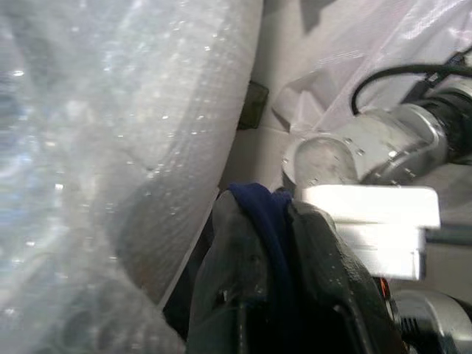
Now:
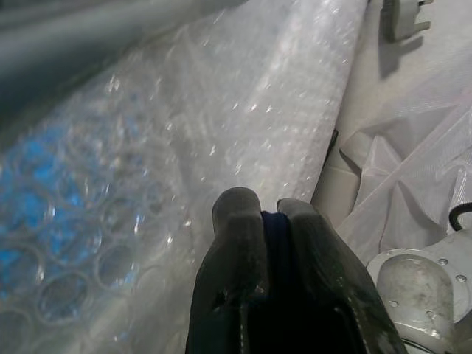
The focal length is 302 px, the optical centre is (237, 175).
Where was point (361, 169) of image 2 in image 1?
[289, 124]
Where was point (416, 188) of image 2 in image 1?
hidden
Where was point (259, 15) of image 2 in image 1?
out of view
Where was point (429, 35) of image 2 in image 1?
out of view
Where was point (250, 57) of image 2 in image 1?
out of view
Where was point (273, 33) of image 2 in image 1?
out of view
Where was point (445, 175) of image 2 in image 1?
hidden
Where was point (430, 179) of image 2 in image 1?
hidden
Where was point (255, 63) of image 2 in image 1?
out of view
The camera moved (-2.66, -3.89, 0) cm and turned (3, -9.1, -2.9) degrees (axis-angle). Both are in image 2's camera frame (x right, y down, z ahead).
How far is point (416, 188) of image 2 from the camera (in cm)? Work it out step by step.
In image 1: hidden, so can't triangulate
Depth: about 36.8 cm
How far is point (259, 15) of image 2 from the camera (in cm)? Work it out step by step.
In image 1: out of view, so can't triangulate
Depth: about 12.4 cm
